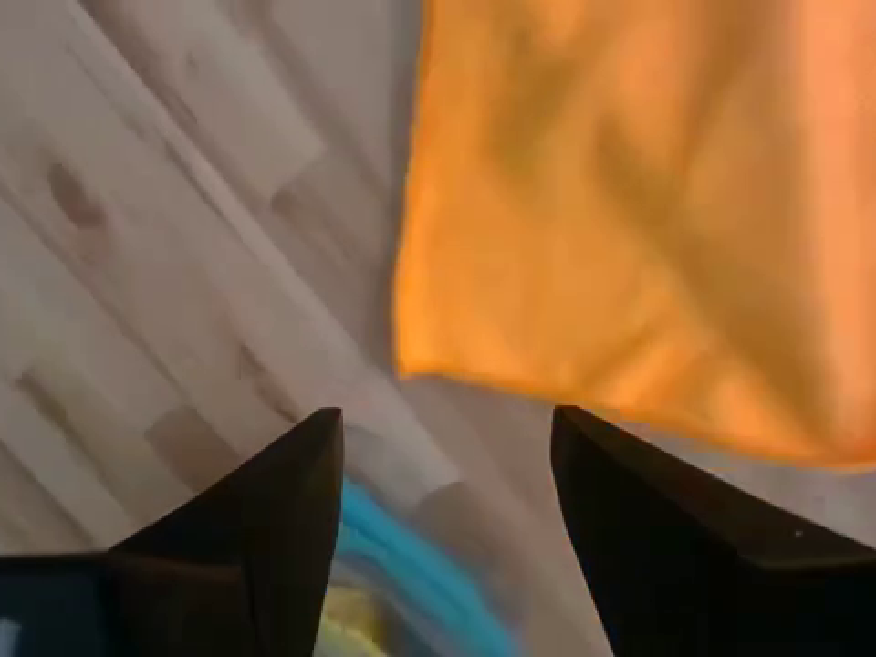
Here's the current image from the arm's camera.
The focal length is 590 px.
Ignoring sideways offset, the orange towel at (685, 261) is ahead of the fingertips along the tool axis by 0.109 metres.
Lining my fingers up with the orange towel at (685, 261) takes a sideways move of 0.091 metres right.
